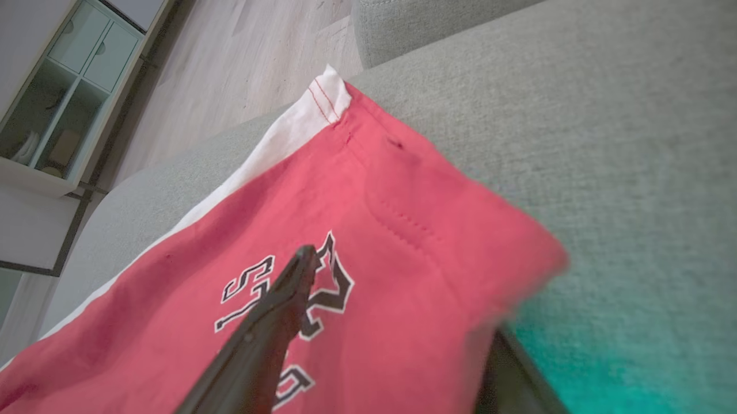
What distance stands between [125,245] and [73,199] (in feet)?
6.41

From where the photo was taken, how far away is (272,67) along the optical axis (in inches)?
38.01

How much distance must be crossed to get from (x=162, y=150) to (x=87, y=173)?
500 mm

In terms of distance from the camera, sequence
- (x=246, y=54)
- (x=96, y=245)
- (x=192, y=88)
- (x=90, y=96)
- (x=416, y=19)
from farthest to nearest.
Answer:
(x=90, y=96) → (x=192, y=88) → (x=246, y=54) → (x=96, y=245) → (x=416, y=19)

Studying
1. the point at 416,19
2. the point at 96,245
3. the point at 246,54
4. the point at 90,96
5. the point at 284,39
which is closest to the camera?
the point at 416,19

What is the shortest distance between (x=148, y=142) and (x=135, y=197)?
1.53 metres

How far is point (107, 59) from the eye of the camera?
1.44 metres

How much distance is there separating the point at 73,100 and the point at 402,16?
2124mm

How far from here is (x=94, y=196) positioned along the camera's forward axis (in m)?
1.60

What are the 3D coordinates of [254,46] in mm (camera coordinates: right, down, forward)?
(-442, -709, 1078)

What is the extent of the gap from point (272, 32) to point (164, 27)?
1530 millimetres

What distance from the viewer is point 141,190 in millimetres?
263

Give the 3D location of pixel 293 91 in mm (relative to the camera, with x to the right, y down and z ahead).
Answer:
(-233, -428, 872)

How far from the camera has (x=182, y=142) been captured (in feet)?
3.91

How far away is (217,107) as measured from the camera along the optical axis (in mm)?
1109

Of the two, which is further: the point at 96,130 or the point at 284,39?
the point at 96,130

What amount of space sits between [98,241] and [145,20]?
205.7 centimetres

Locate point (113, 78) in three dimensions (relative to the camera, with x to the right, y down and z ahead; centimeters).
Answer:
(-137.5, -81.8, 146.0)

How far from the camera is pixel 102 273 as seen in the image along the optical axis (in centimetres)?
24.2

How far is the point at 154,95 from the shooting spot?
1.59 metres

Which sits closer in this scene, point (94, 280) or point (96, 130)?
point (94, 280)

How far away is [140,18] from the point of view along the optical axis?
1.56 m

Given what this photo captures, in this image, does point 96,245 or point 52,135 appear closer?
point 96,245
